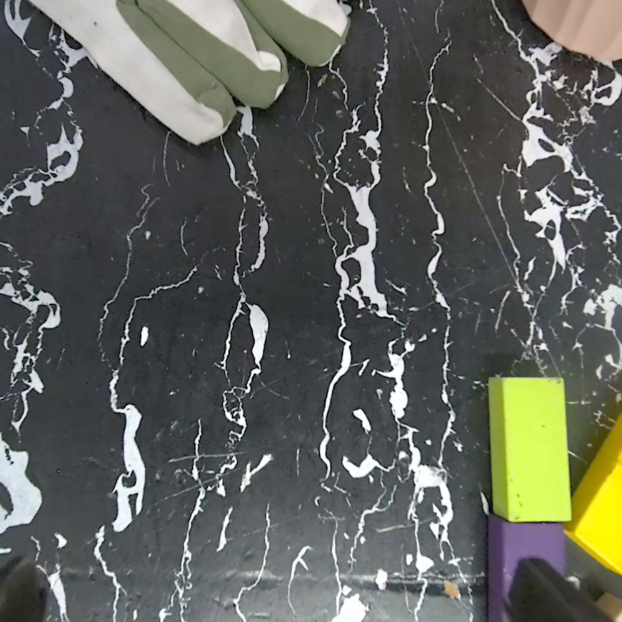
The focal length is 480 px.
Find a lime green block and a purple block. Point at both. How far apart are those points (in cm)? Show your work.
Lime green block: pixel (528, 436), depth ≈ 22.0 cm
Purple block: pixel (519, 540), depth ≈ 21.4 cm
Gap across the image ≈ 4.3 cm
Depth gap = 22.0 − 21.4 = 0.6 cm
Distance = √(gap across the image² + depth gap²) = √(4.3² + 0.6²) = 4.3 cm
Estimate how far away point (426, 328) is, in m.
0.238
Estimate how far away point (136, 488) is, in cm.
22.1
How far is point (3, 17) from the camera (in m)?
0.244
